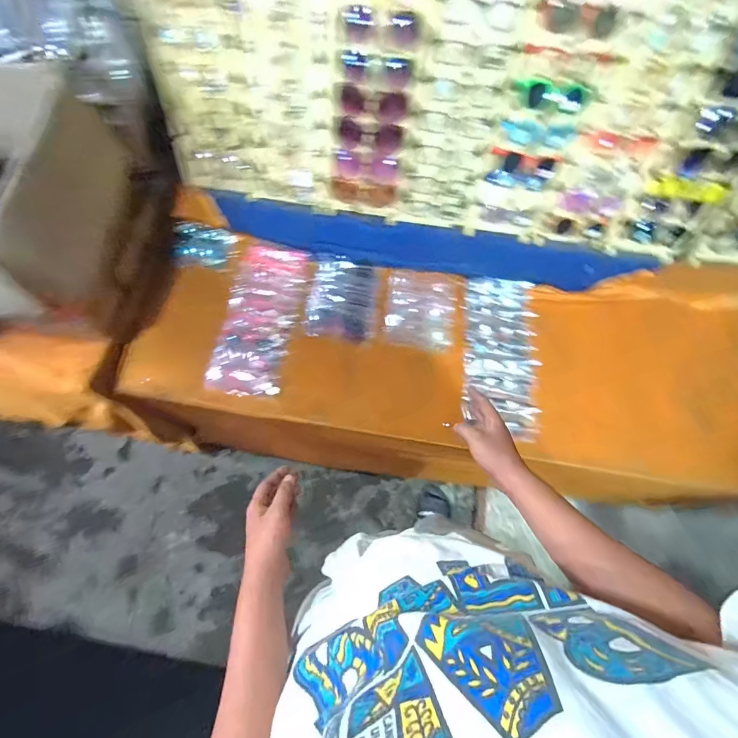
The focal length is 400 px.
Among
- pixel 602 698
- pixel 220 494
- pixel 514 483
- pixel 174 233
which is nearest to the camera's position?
pixel 602 698

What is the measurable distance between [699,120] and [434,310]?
0.574 meters

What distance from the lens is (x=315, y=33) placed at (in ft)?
2.307

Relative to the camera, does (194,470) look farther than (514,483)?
Yes

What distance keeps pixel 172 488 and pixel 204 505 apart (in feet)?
0.657

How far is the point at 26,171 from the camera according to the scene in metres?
0.594

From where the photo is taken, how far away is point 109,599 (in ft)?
4.265

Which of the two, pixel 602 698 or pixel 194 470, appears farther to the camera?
pixel 194 470

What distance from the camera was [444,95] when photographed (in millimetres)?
722

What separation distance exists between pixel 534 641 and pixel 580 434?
101.4 cm

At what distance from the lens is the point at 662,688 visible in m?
0.189

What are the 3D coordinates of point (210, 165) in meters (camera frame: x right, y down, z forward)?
(-0.357, -0.459, 0.898)

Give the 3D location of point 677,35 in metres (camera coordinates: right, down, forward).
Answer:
(0.495, -0.535, 0.639)

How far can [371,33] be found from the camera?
661mm

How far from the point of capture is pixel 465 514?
1.415 m

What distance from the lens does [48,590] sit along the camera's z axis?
1.298 metres

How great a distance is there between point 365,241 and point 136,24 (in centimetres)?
56.7

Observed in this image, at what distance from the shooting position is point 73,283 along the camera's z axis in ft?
2.310

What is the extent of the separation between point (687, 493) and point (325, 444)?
108.7cm

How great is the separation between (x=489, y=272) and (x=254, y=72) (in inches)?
25.33

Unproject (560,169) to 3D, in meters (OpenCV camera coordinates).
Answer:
(0.380, -0.395, 0.790)

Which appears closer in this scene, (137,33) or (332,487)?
(137,33)

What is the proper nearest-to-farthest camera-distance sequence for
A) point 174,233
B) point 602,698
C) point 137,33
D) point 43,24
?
point 602,698
point 43,24
point 137,33
point 174,233
